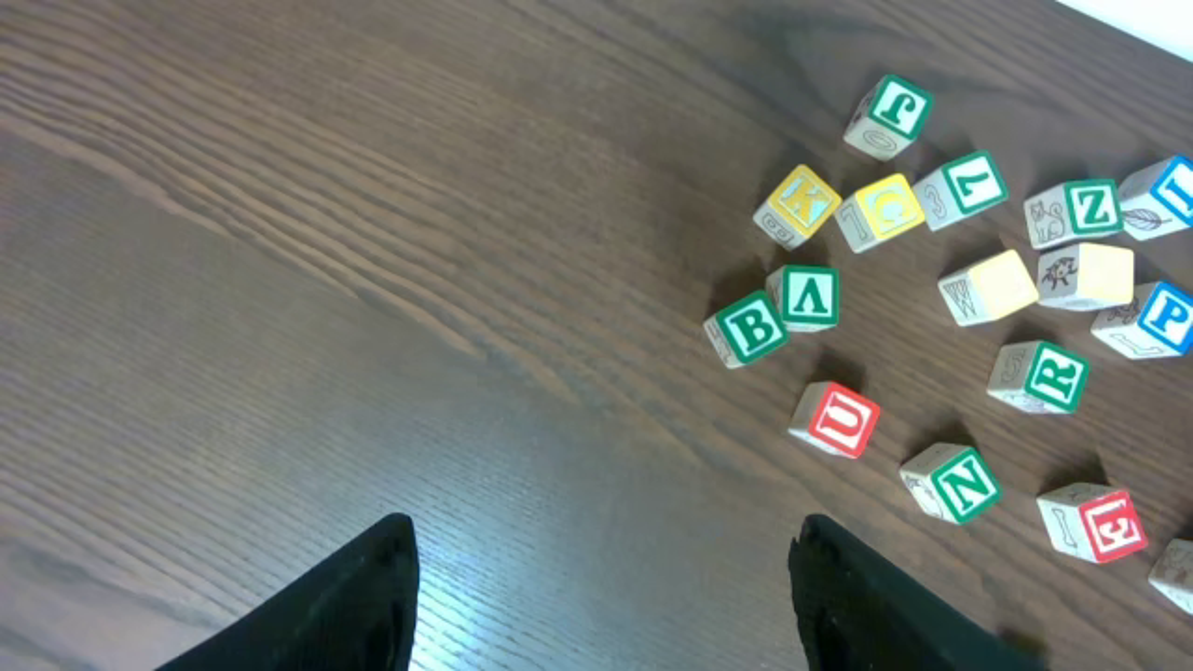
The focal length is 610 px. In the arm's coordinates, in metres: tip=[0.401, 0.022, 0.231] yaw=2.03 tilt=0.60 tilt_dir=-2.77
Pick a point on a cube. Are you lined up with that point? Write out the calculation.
Cube: at (946, 476)
Where the gripper would land if lowered vertically: (573, 457)
Gap right in the image ≈ 0.190 m
Gap up in the image ≈ -0.007 m
Image right, in the arm's axes = (cos(yaw), sin(yaw)) = (cos(2.03), sin(2.03)) = (-0.443, 0.896)
Image up, in the arm's axes = (-sin(yaw), cos(yaw)) = (-0.896, -0.443)
Move = gap right · image right + gap up · image up = 0.190 · (-0.443, 0.896) + (-0.007) · (-0.896, -0.443) = (-0.078, 0.173) m
Goal = tip + move = (0.401, 0.022) + (-0.078, 0.173) = (0.323, 0.195) m
Distance to move = √((-0.078)² + 0.173²) = 0.190 m
Lined up (within 0.02 m)? 0.190 ≥ 0.02, so no
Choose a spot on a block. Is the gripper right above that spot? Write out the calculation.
Block: at (988, 289)
Where the gripper would land if lowered vertically: (573, 457)
Gap right in the image ≈ 0.218 m
Gap up in the image ≈ 0.090 m
Image right, in the arm's axes = (cos(yaw), sin(yaw)) = (cos(2.03), sin(2.03)) = (-0.443, 0.896)
Image up, in the arm's axes = (-sin(yaw), cos(yaw)) = (-0.896, -0.443)
Move = gap right · image right + gap up · image up = 0.218 · (-0.443, 0.896) + 0.090 · (-0.896, -0.443) = (-0.177, 0.155) m
Goal = tip + move = (0.401, 0.022) + (-0.177, 0.155) = (0.224, 0.177) m
Distance to move = √((-0.177)² + 0.155²) = 0.235 m
Lined up (within 0.02 m)? 0.235 ≥ 0.02, so no
